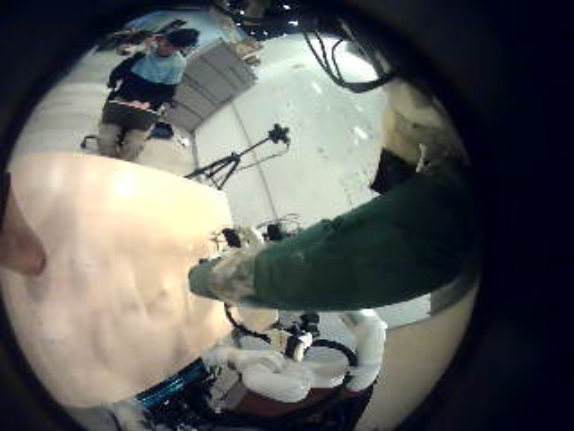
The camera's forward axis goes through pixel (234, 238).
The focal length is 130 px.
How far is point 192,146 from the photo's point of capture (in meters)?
1.77

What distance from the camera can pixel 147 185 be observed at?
1.402ft

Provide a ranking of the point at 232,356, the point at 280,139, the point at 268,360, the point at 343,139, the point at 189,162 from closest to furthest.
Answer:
the point at 268,360
the point at 232,356
the point at 280,139
the point at 343,139
the point at 189,162

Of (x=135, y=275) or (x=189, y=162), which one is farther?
(x=189, y=162)

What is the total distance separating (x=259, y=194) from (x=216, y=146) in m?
0.98

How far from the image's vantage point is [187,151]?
1691 mm

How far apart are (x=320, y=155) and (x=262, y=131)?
2.187 feet

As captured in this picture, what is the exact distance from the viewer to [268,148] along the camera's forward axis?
114.5 centimetres

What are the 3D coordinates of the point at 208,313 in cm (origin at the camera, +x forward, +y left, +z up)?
(50.8, 11.7, -31.0)

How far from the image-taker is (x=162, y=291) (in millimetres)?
384

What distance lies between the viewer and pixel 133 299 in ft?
0.99

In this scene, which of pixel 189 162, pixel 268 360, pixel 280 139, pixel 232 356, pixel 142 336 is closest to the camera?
pixel 142 336

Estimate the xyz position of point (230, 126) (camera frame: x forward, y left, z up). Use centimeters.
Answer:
(140.0, 8.6, 144.6)

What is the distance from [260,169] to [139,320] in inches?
54.25

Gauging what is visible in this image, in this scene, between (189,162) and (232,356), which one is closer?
(232,356)

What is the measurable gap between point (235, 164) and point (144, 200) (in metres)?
0.70

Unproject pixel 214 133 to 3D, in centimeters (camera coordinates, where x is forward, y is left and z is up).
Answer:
(154.7, 31.8, 146.4)

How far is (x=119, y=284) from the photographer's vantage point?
281 millimetres

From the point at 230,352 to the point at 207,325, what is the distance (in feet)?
0.47

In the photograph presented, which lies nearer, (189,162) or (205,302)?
(205,302)

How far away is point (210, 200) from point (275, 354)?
77.1 cm

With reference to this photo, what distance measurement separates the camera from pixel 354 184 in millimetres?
773

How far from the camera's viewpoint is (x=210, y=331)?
482 mm
